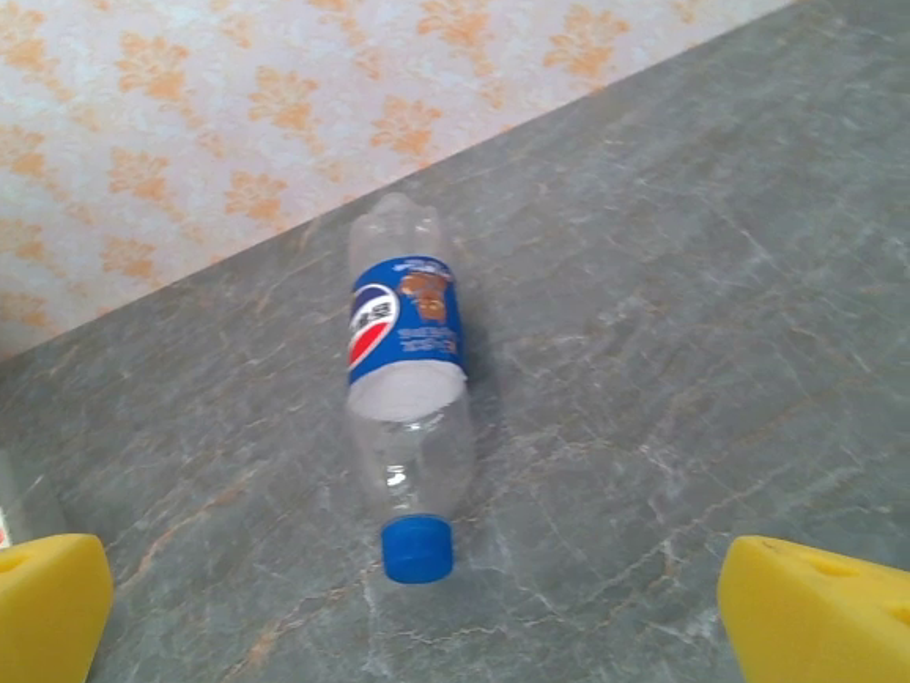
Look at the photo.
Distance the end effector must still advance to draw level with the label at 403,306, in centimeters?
Approx. 22.6 cm.
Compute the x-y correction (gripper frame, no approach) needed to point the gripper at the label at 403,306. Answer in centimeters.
0.5 cm left / 5.5 cm down.
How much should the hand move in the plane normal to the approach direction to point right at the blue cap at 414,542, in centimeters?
0.1 cm right / 11.4 cm down.
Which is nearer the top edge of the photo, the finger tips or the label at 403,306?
The label at 403,306.
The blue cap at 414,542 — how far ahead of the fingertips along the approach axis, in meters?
Approx. 0.120 m.
